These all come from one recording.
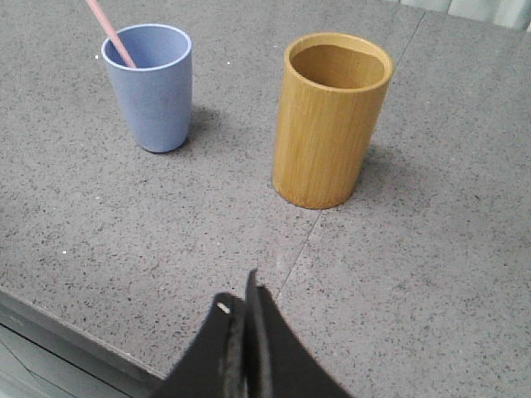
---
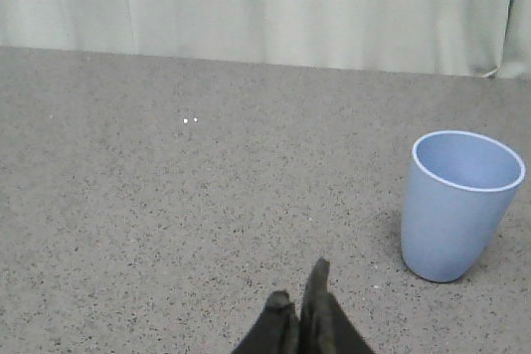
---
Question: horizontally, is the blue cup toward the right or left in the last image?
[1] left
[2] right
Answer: 2

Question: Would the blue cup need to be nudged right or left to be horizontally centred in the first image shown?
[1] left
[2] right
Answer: 2

